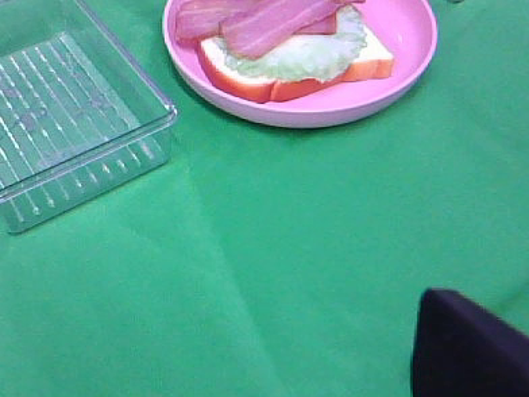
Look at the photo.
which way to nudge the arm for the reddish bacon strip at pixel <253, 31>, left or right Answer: It's right for the reddish bacon strip at pixel <253, 31>.
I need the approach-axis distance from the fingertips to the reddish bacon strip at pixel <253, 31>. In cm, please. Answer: About 41.1 cm.
